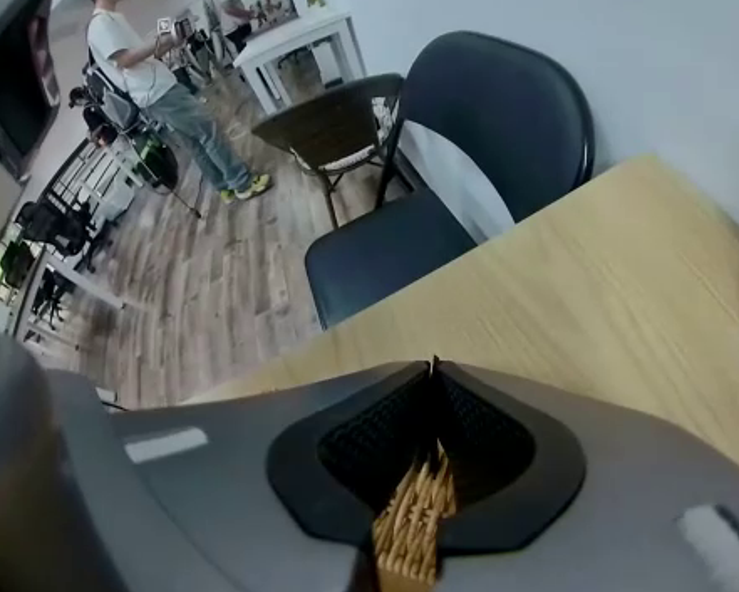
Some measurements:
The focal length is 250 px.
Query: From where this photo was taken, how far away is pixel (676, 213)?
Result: About 9.8 centimeters.
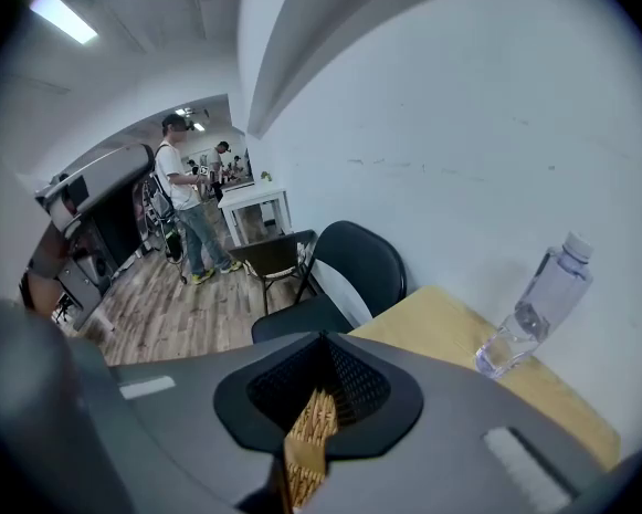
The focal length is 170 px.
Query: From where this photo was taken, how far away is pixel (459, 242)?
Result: About 25.6 centimeters.
